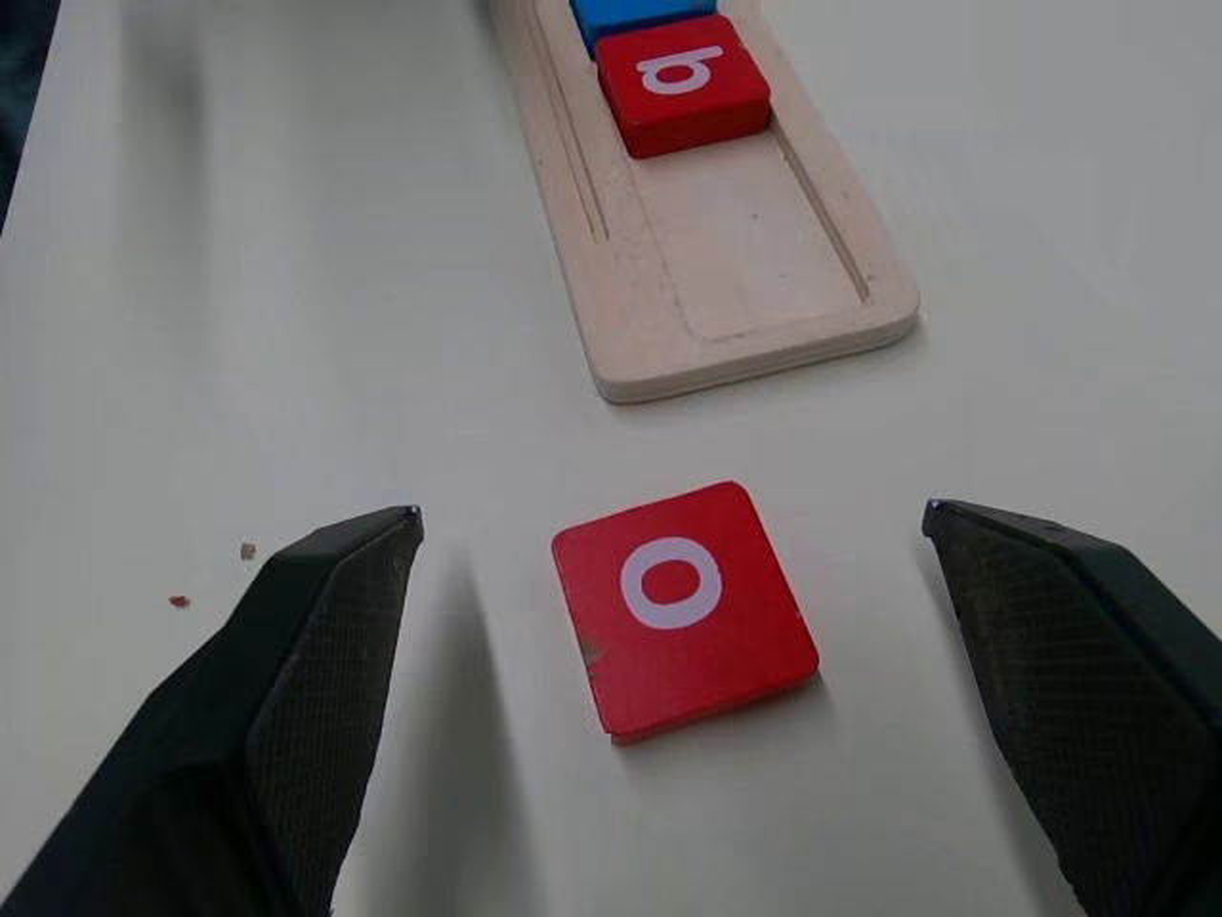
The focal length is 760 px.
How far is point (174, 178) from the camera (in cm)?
17.2
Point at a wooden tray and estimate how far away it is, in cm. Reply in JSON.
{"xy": [736, 258], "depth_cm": 14.9}
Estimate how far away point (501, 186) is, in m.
0.16
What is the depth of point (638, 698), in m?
0.10
